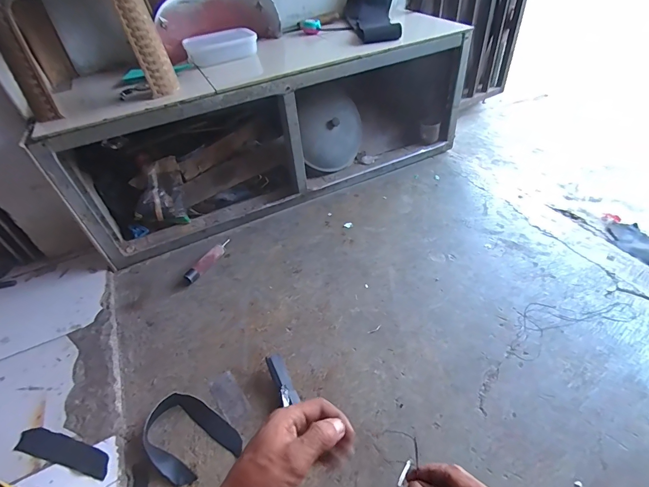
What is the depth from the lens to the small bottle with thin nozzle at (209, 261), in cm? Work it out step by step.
Opposite edges: (186, 281), (230, 239)
Physical size across the view ≈ 17.0 cm
Size in pixels = √((230 − 186)² + (281 − 239)²) = 61 px
Focal length ≈ 350 px
Distance = focal length × physical size / size in pixels = 350 × 17.0 / 61 = 97.5 cm
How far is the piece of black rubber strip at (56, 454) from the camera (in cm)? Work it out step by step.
Opposite edges: (20, 436), (107, 467)
Physical size across the view ≈ 17.0 cm
Size in pixels = √((107 − 20)² + (467 − 436)²) = 92 px
Distance = focal length × physical size / size in pixels = 350 × 17.0 / 92 = 64.7 cm
